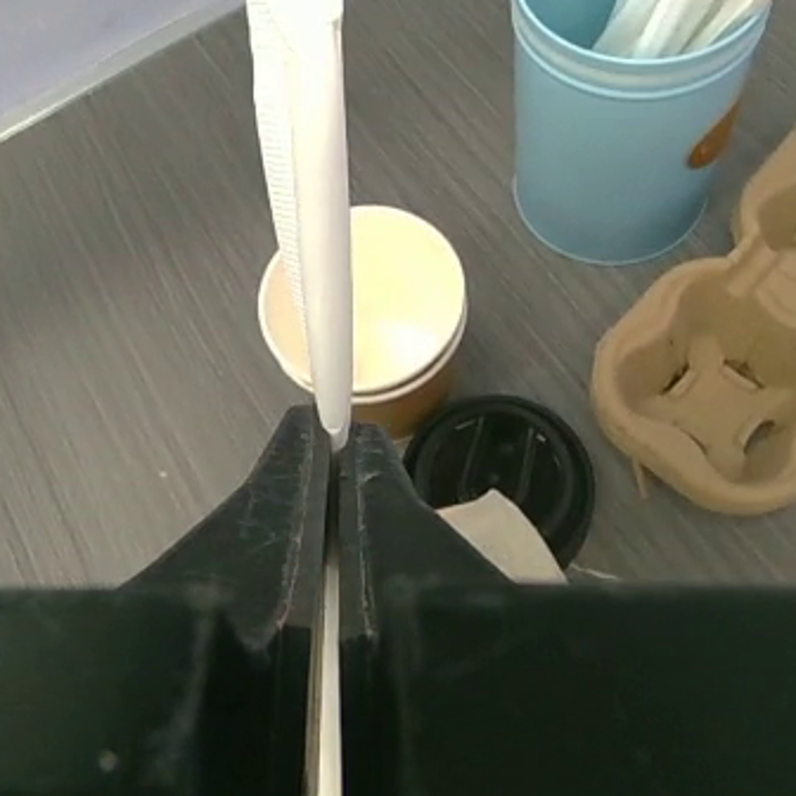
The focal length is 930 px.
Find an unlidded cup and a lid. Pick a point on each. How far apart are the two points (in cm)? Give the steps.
Unlidded cup: pixel (619, 133), depth ≈ 40.1 cm
Lid: pixel (508, 446), depth ≈ 42.0 cm
Gap across the image ≈ 14.5 cm
Depth gap = 42.0 - 40.1 = 1.9 cm
Distance = √(gap across the image² + depth gap²) = √(14.5² + 1.9²) = 14.6 cm
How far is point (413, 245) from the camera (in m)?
0.399
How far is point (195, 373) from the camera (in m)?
0.507
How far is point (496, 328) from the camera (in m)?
0.491
